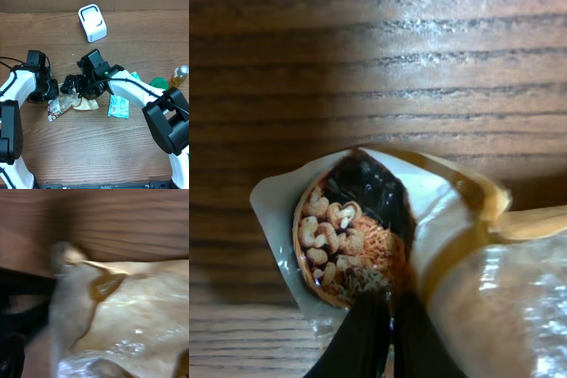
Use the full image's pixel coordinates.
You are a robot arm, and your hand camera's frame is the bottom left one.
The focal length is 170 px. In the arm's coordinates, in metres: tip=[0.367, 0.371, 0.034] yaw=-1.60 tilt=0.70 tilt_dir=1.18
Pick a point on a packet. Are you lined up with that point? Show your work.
Packet: pixel (160, 308)
Where the gripper would land if it went straight down: (142, 325)
Gap right in the image ≈ 0.011 m
Gap up in the image ≈ 0.014 m
Image right, in the arm's axes = (cos(yaw), sin(yaw)) = (cos(-1.60), sin(-1.60)) = (-0.029, -1.000)
Image up, in the arm's axes = (-sin(yaw), cos(yaw)) = (1.000, -0.029)
Move = gap right × image right + gap up × image up = 0.011 × (-0.029, -1.000) + 0.014 × (1.000, -0.029) = (0.014, -0.011) m
Goal = tip + move = (0.367, 0.371) + (0.014, -0.011) = (0.381, 0.360) m
Distance to move = √(0.014² + (-0.011)²) = 0.018 m
Lined up (within 0.02 m)? 0.018 < 0.02, so yes
